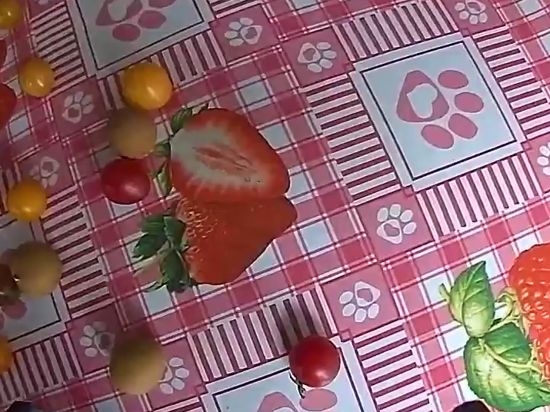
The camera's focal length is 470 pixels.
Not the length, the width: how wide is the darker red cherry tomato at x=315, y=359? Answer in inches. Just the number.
0.9

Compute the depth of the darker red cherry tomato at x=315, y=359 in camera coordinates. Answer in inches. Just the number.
7.9

